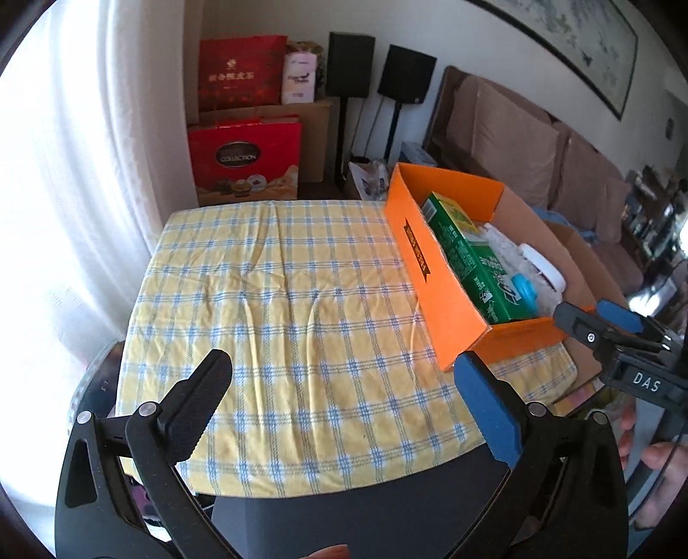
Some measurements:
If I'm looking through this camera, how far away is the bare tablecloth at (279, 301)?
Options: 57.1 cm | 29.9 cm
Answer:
29.9 cm
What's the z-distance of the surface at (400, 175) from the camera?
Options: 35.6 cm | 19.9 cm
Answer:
35.6 cm
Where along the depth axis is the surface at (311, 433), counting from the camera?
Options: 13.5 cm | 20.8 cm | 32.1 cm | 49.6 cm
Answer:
20.8 cm
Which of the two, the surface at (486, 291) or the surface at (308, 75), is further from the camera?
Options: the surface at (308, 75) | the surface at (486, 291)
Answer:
the surface at (308, 75)
